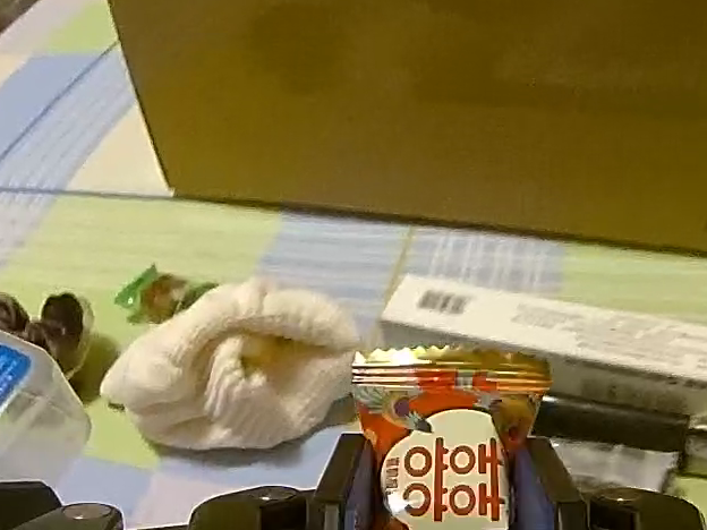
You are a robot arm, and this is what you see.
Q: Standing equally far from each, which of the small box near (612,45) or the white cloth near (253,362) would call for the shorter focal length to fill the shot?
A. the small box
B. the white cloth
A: A
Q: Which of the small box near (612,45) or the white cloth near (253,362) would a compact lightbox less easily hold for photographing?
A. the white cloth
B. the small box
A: B
